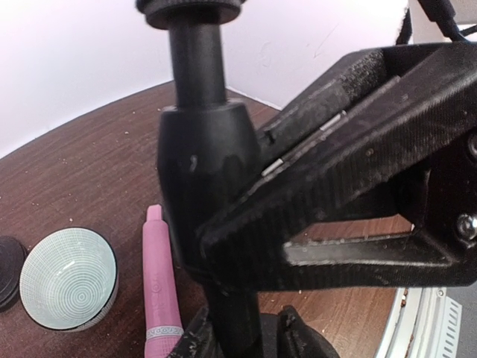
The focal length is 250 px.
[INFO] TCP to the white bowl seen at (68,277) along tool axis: 89 mm
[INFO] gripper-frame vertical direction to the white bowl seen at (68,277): down
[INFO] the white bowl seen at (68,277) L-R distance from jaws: 192 mm left
